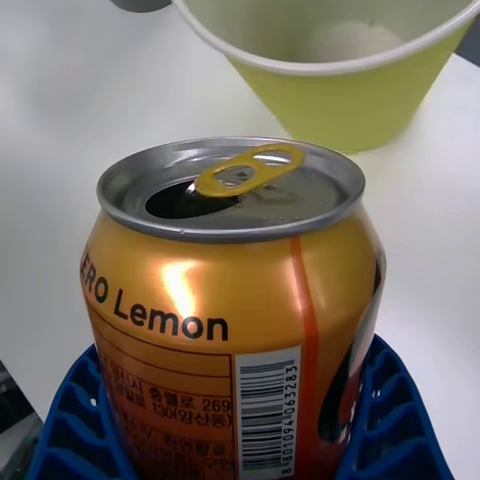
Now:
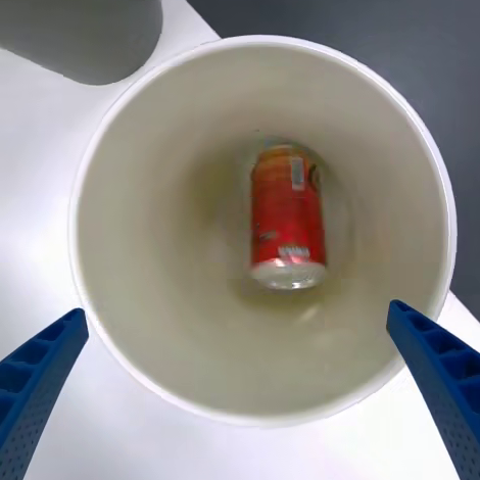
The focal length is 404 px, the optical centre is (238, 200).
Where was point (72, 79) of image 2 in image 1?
[132, 9]
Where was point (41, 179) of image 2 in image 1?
[111, 105]
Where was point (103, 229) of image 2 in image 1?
out of view
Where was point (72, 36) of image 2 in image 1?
out of view
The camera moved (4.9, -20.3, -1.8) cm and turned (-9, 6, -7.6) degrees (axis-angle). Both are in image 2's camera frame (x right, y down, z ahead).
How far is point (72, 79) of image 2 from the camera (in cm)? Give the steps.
Match in image 1: (132, 9)
Lens distortion: small
Without the rotation = (132, 9) rotated by (9, -6, 7.6) degrees = (107, -101)
Disparity in y = -101 - 79 = -180 px
Pixels from centre = -101 - 200 = -301 px
Depth = (focal length · move down - pixels from centre · move ahead) / disparity = (404 · (-20.3) - (-301) · (-1.8)) / (-180) = (-8201.2 - 541.8) / (-180) = -8743 / (-180) = 48.6 cm
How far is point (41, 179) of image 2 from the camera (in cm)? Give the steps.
Match in image 1: (111, 105)
Lens distortion: small
Without the rotation = (111, 105) rotated by (9, -6, 7.6) degrees = (74, 9)
Disparity in y = 9 - 179 = -170 px
Pixels from centre = 9 - 200 = -191 px
Depth = (focal length · move down - pixels from centre · move ahead) / disparity = (404 · (-20.3) - (-191) · (-1.8)) / (-170) = (-8201.2 - 343.8) / (-170) = -8545 / (-170) = 50.3 cm
